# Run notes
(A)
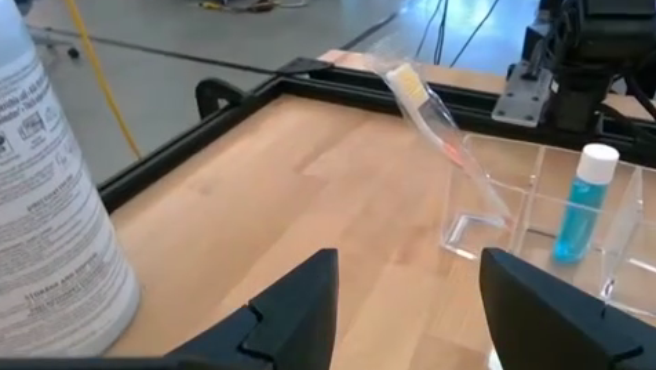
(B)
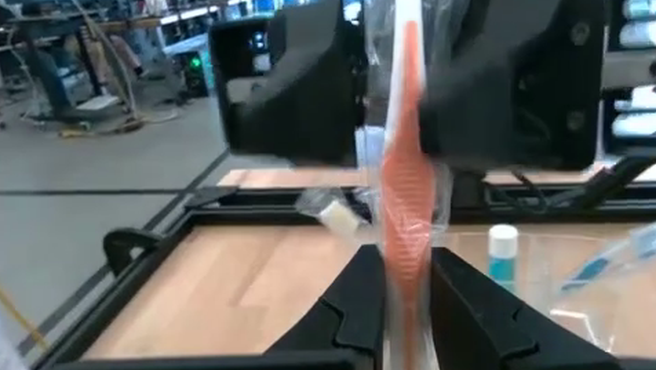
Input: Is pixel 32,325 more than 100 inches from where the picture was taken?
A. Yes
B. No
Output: B
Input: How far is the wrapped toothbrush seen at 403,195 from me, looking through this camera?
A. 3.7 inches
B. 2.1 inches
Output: A
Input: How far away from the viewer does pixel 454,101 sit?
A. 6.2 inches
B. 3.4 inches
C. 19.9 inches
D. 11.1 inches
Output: B
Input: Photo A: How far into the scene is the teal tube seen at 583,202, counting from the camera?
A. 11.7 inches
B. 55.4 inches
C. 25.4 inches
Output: A
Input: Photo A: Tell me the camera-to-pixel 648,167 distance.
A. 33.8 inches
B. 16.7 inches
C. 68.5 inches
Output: B
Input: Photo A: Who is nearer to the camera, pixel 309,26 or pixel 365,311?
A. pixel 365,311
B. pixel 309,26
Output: A
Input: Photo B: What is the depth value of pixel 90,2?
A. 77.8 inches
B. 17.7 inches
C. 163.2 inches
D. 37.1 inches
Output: C
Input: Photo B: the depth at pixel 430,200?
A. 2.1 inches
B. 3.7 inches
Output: B
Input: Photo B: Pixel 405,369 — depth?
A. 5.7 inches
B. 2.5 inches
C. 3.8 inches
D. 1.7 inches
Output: C
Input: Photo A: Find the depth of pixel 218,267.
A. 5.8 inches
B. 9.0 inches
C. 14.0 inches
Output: C
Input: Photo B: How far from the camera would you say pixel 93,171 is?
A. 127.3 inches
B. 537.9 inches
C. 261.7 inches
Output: A
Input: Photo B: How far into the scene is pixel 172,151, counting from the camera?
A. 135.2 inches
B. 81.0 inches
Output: A
